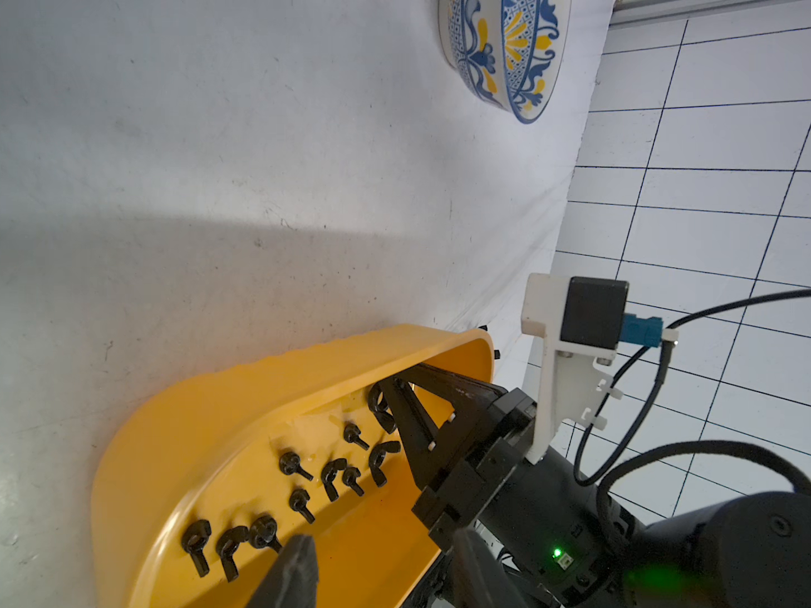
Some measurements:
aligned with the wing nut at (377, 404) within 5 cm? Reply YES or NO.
NO.
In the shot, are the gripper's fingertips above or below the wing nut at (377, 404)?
Below.
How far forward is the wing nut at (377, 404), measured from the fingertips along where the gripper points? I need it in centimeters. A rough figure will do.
15 cm.
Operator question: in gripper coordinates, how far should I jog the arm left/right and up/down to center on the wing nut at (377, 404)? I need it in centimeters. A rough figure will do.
Right 1 cm, then down 7 cm.
